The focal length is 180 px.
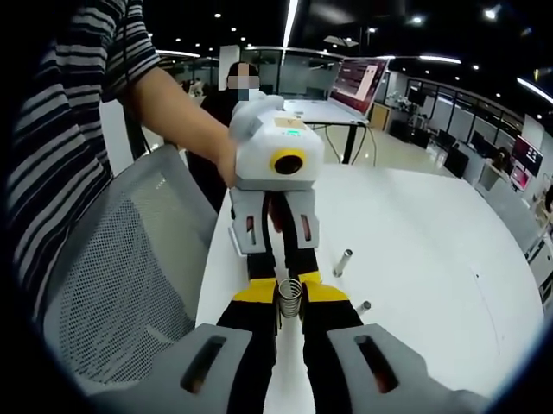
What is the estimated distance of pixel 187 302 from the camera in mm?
219

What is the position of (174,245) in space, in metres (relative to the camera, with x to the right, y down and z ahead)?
(-0.166, 0.062, 0.239)

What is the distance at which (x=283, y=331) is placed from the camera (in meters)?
0.195

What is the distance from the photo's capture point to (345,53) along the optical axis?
3.778 meters

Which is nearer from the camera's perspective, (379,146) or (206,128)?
(206,128)

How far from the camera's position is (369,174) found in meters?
0.545

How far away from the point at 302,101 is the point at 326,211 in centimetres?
58.4

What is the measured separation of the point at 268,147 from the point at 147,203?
8.05 inches

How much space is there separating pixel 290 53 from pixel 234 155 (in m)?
5.593

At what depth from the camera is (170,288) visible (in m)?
0.204

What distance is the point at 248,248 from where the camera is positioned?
0.486 feet

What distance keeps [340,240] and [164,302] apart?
1.019 ft

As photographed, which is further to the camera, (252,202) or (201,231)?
(201,231)

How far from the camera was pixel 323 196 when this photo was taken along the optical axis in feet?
1.420

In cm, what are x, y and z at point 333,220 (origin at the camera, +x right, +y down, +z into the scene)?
(10.2, 3.2, 36.7)

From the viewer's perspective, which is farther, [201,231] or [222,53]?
[222,53]

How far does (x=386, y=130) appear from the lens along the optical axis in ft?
13.531
